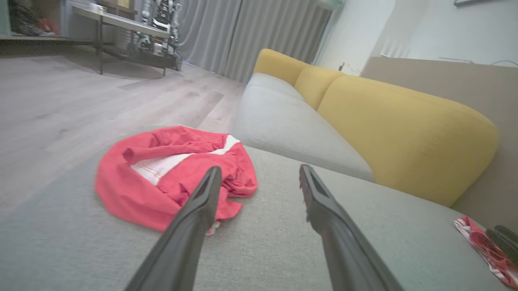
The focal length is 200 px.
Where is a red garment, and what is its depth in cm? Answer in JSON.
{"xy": [146, 203], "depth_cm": 22.3}
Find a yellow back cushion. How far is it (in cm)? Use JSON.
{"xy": [423, 138], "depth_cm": 66.8}
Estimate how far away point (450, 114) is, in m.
0.628
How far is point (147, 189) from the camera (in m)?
0.231
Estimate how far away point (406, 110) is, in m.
0.770
